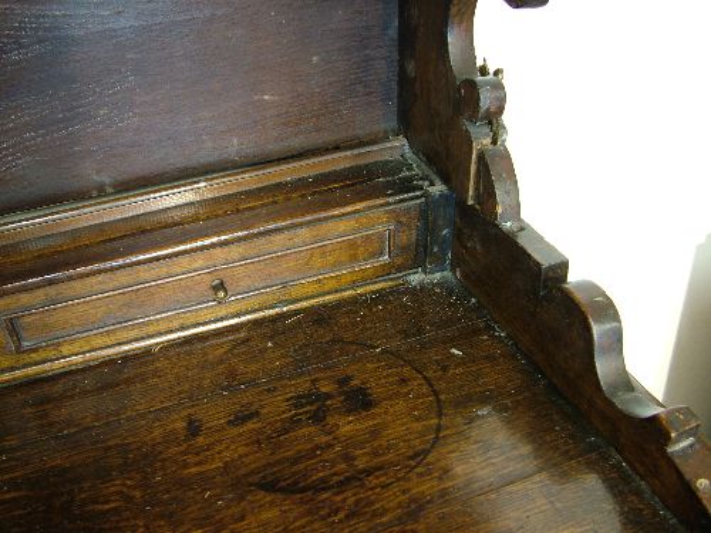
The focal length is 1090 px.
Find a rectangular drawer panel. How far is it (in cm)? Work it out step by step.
Pixel: (198, 287)
Endpoints: (13, 336), (388, 242)
Size in the image = √((388 - 13)² + (336 - 242)²) = 387 px
Physical size ≈ 36.0 cm
Depth = focal length × physical size / size in the image = 1090 × 36.0 / 387 = 101.4 cm
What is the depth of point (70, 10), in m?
0.97
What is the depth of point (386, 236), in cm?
106.0
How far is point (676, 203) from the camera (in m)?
1.42
